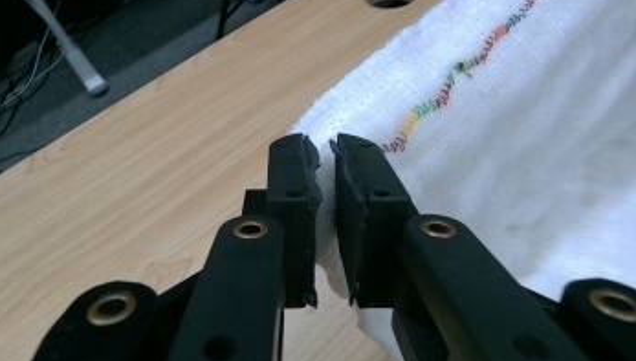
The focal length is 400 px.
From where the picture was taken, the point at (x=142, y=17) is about 180.1 cm away.
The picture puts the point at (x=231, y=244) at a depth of 6.8 cm.
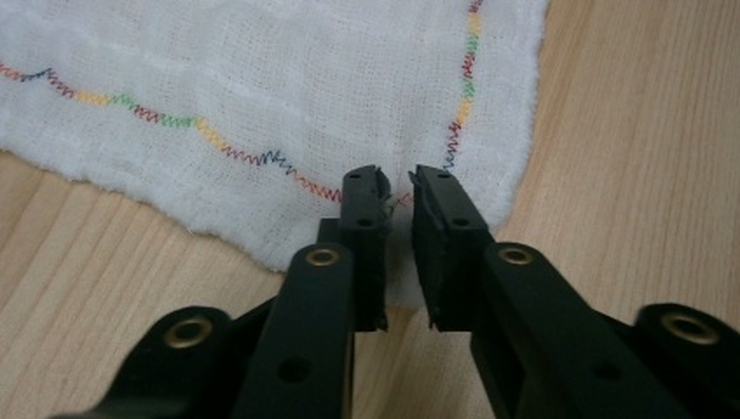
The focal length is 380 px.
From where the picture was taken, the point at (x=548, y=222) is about 12.1 cm away.
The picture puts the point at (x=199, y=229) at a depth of 11.8 cm.
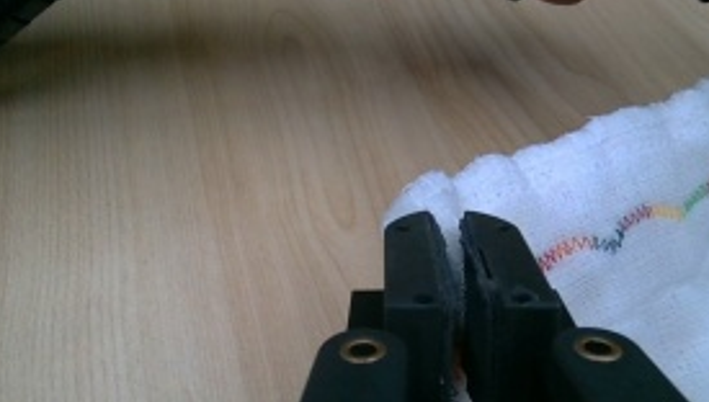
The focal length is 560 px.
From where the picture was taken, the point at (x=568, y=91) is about 23.9 cm away.
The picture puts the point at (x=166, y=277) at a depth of 17.7 cm.
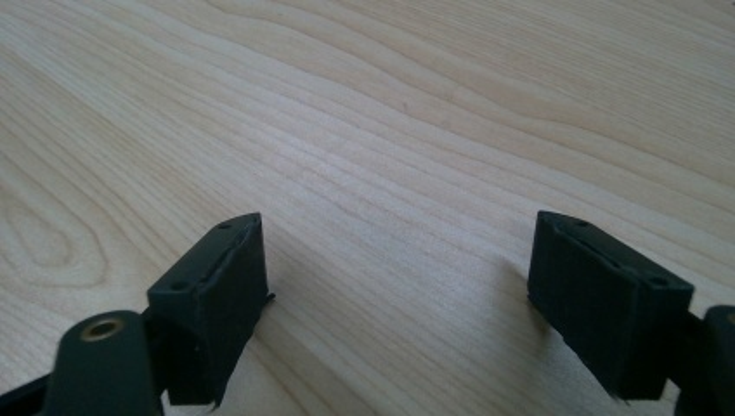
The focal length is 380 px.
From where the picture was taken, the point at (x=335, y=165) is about 12.4 cm away.
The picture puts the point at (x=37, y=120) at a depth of 13.4 cm.
